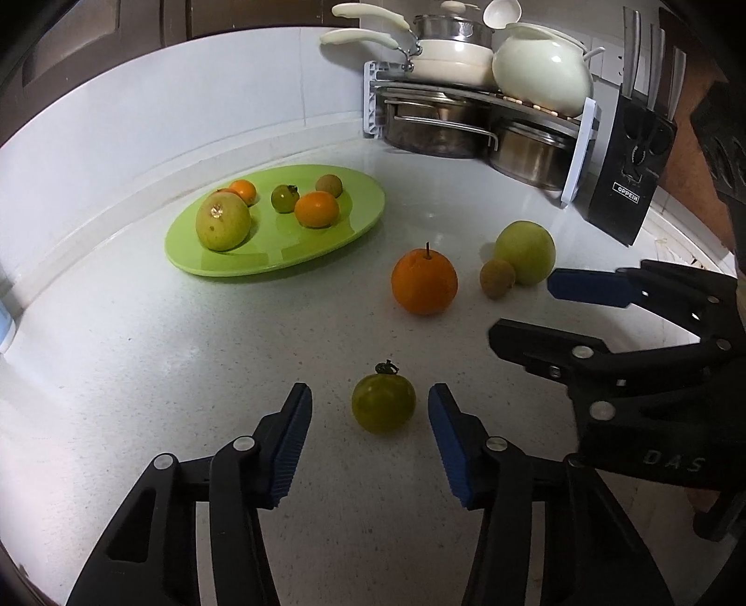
[INFO] green apple (x, y): <525, 252>
[INFO] object width the small green tomato at pixel <383, 403>: 0.029 meters
[INFO] small brown fruit pixel: <498, 278>
[INFO] the white table at pixel <187, 354> depth value: 0.154 meters
